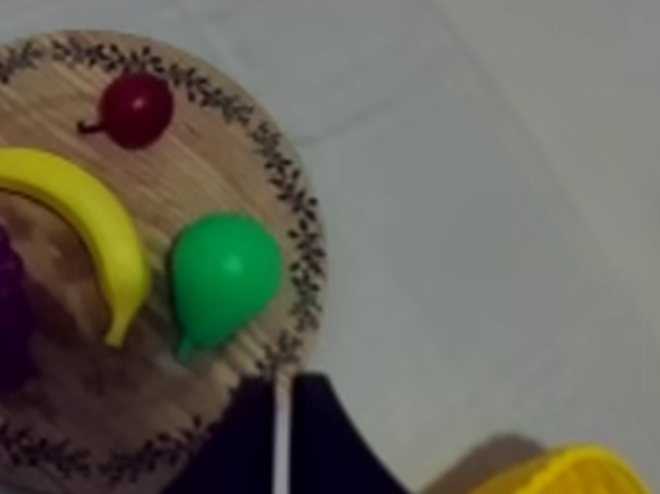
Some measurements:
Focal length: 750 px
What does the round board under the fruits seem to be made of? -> It seems to be made of wood.
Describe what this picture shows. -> Several toy fruits, including a banana and a pear, rest on a round board with a leafy border, with a dark gripper at the bottom edge and part of a yellow object at the lower right.
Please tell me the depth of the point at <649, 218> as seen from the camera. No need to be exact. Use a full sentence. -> Relative to the camera, the point at <649, 218> sits at a depth of 564 mm.
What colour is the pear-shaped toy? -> Bright green
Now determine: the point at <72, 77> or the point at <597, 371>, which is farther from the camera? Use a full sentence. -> Depth comparison of the point at <72, 77> and the point at <597, 371>: the farther is the point at <597, 371>.
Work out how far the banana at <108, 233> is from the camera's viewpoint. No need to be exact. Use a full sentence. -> The distance from the camera to the banana at <108, 233> comes out to 425 mm.
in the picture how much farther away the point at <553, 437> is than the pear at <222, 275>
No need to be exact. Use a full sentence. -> Relative to the pear at <222, 275>, the point at <553, 437> is further back by 120 mm.
